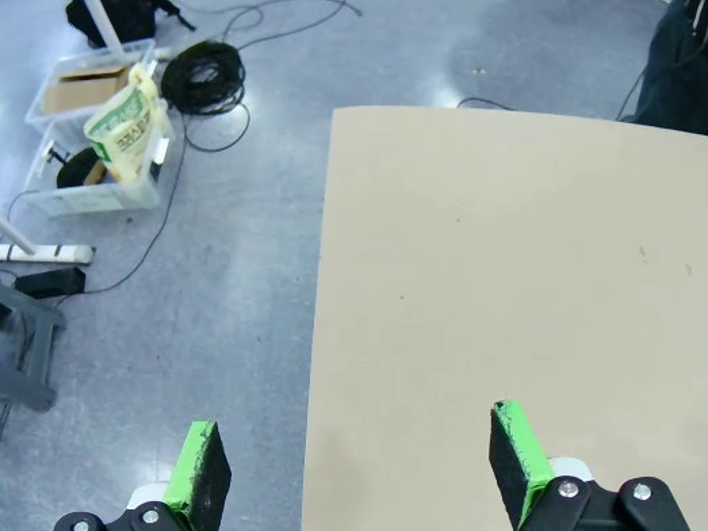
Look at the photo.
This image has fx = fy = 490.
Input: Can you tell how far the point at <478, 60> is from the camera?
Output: Roughly 187.1 cm from the viewpoint.
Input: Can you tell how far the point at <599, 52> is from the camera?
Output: Roughly 188.1 cm from the viewpoint.
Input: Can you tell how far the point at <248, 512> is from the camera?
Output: Roughly 119.4 cm from the viewpoint.
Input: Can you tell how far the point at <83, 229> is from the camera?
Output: Roughly 166.5 cm from the viewpoint.
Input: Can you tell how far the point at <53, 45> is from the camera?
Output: Roughly 223.5 cm from the viewpoint.
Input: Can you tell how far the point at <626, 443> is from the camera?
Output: Roughly 35.8 cm from the viewpoint.
